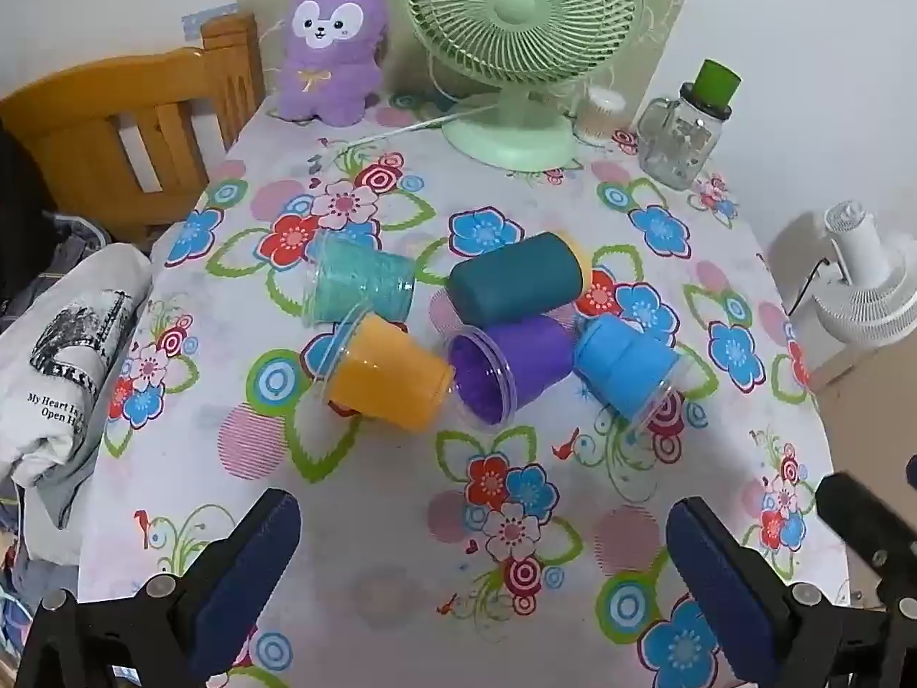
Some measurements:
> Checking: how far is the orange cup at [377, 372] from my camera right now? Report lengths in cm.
Estimated at 27.6 cm.
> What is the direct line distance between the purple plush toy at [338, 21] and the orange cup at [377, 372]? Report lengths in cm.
~43.4 cm
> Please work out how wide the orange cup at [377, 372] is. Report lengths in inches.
That'd be about 3.2 in.
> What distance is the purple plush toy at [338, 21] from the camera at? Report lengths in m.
Roughly 0.382 m from the viewpoint.
